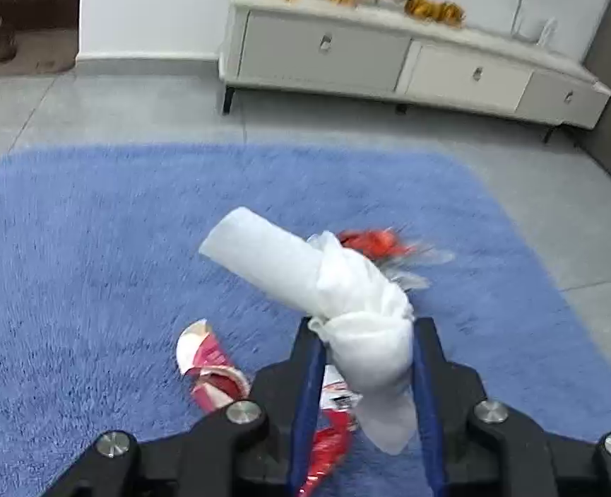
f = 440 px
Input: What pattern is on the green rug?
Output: The rug is blue, and it looks plain.
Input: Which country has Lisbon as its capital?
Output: Portugal
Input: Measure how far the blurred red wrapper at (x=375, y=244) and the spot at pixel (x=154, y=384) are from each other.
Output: approx. 19cm
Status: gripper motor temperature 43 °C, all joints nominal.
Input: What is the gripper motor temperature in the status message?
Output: The gripper motor temperature is 43 °C.
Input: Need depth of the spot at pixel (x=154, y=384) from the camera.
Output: approx. 27cm
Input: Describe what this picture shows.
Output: A black two-fingered gripper holds a knotted or bunched white item above a blue rug scattered with red and white wrappers, with a low drawer cabinet on a grey tiled floor behind.
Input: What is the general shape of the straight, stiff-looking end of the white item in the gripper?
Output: Roughly cylindrical, like a tube
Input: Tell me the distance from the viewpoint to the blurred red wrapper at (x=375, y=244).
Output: approx. 32cm
